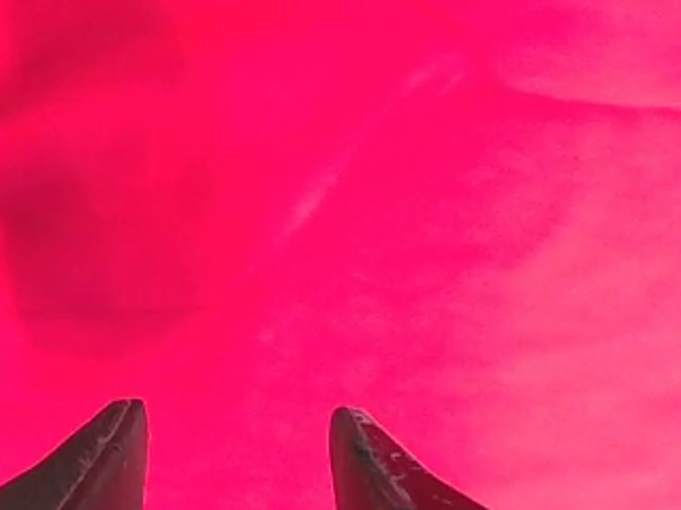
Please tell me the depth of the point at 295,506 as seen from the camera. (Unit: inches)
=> ~8 inches
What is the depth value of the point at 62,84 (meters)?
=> ~0.16 meters
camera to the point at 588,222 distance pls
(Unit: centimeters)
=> ~20 centimeters
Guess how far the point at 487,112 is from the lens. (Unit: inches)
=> ~7 inches
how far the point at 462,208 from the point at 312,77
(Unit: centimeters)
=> ~5 centimeters
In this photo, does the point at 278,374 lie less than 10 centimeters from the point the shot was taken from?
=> no
